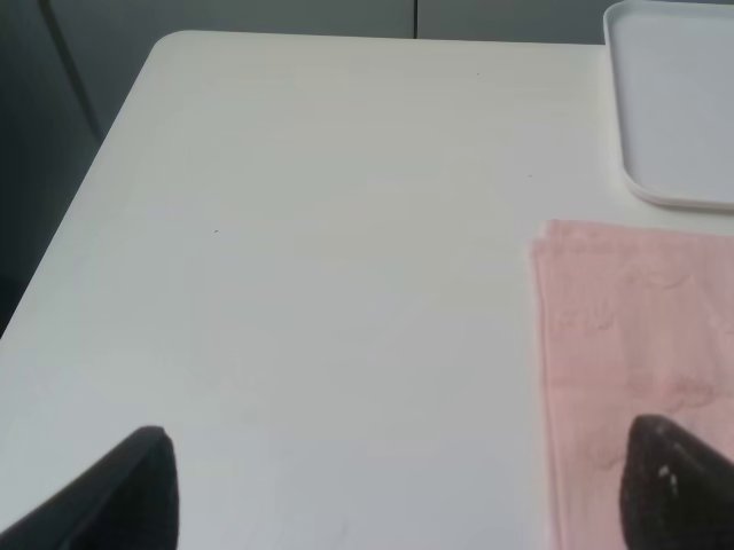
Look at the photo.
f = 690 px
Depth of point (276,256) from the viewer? Close to 17.5 in.
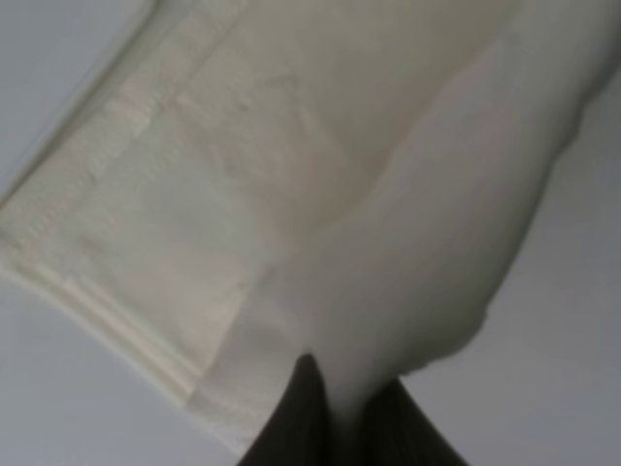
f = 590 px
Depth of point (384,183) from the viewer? Close to 7.4 in.
